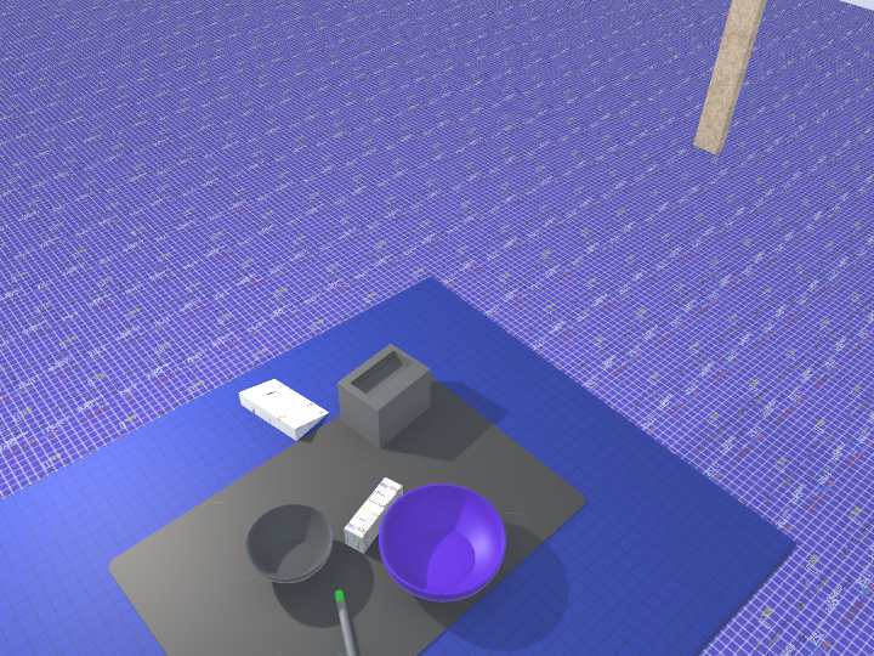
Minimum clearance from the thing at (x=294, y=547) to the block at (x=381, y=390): 14.0 cm
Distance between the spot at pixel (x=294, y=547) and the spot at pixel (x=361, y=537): 8.4 cm
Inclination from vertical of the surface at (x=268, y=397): 69 degrees
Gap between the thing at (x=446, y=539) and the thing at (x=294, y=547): 5.1 cm
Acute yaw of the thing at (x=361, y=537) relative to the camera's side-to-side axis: 59 degrees
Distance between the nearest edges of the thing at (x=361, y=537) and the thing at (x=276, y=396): 14.8 cm
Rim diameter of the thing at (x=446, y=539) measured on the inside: 13.9 cm
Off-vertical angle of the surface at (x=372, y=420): 0 degrees
